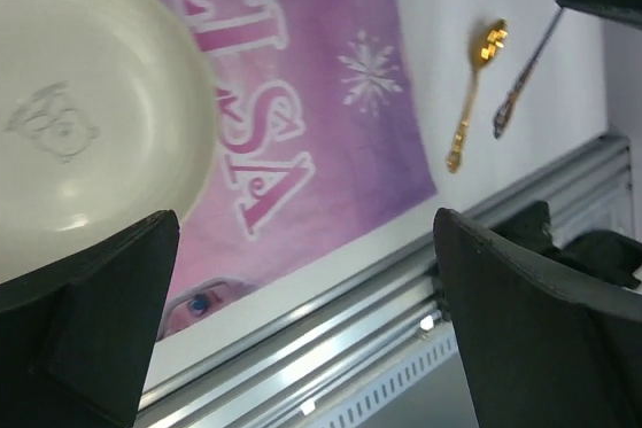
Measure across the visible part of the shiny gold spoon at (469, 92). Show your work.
Physical size ≈ 15.1 cm
Edge pixels: (445, 161), (495, 22)
Apparent size = √((495 − 445)² + (161 − 22)²) = 148 px
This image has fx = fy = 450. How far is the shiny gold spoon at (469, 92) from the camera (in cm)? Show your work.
Distance = focal length × physical size / apparent size = 450 × 15.1 / 148 = 45.9 cm
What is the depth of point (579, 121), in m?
0.588
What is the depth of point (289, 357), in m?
0.403
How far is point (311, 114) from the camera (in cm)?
37.6
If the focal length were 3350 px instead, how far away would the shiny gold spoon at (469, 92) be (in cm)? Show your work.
Distance = focal length × physical size / apparent size = 3350 × 15.1 / 148 = 341.8 cm
